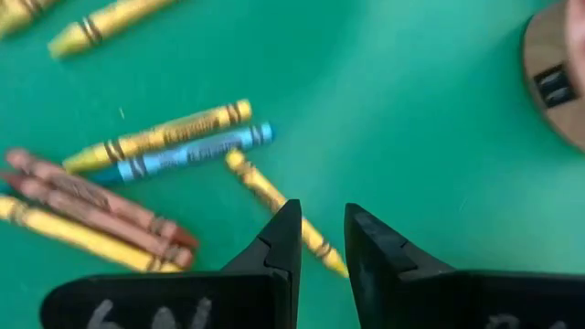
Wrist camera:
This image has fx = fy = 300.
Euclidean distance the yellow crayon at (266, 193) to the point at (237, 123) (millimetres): 47
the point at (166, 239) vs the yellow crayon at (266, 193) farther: yellow crayon at (266, 193)
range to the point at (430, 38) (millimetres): 237
